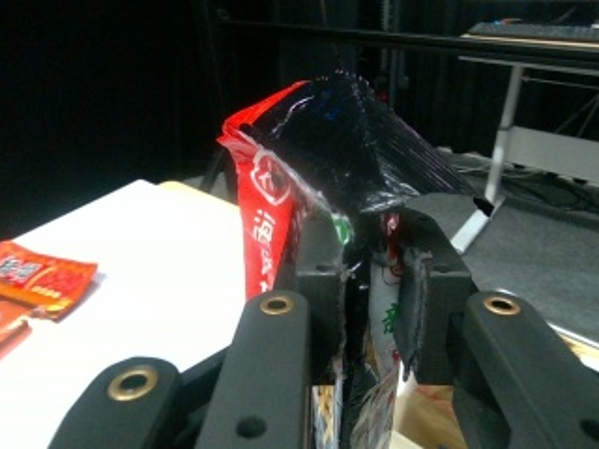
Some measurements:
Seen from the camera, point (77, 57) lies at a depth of 4.0 feet.
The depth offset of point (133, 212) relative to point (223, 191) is -3.9 feet.
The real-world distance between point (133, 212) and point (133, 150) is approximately 2.9 feet.
